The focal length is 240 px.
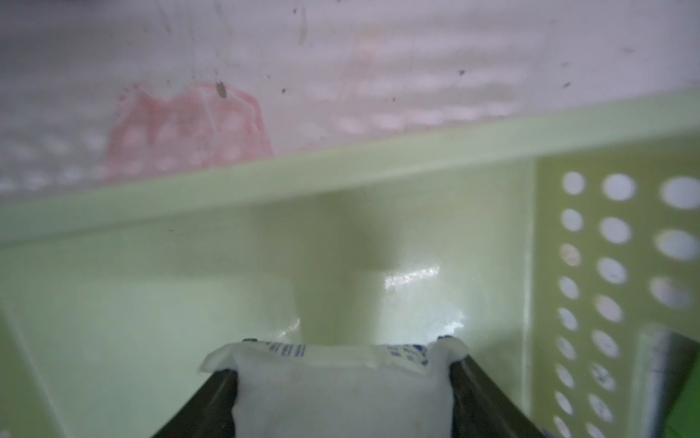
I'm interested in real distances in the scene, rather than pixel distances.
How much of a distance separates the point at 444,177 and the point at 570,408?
0.120 metres

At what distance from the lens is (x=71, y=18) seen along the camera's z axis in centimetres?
9.9

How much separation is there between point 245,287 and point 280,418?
0.221 ft

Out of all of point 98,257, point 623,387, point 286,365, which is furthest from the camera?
point 98,257

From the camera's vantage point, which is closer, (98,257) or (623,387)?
(623,387)

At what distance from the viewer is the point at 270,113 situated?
11.0 cm

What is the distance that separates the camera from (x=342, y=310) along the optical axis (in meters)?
0.131

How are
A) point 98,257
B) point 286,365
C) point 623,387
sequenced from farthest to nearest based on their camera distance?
point 98,257, point 623,387, point 286,365

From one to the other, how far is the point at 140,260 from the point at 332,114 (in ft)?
0.375

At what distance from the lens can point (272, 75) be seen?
0.107m

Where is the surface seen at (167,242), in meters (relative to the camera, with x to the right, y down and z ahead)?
(-0.086, 0.013, 0.119)

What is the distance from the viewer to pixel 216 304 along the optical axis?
12.7 cm

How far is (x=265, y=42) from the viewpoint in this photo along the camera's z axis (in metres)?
0.105

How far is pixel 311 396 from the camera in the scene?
0.071m

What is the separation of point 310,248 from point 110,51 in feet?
0.378

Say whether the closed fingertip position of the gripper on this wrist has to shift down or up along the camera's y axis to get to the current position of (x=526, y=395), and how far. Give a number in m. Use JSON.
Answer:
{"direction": "down", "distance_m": 0.050}

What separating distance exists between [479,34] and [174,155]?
0.478 ft

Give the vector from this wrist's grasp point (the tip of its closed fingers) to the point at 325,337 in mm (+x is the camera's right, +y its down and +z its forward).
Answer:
(-11, 12, 38)

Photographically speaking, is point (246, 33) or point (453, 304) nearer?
point (246, 33)

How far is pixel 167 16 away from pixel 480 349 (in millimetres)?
215

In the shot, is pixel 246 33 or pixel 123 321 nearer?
pixel 246 33

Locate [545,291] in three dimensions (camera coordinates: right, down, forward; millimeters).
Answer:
(101, 37, 124)

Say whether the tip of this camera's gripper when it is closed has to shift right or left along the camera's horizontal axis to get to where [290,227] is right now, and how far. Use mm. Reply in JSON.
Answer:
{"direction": "left", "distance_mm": 28}

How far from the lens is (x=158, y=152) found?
0.111 meters

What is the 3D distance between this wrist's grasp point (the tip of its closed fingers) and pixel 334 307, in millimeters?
36

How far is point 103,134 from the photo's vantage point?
0.108 m

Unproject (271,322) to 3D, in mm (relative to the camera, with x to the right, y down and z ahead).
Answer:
(-39, 54, 130)
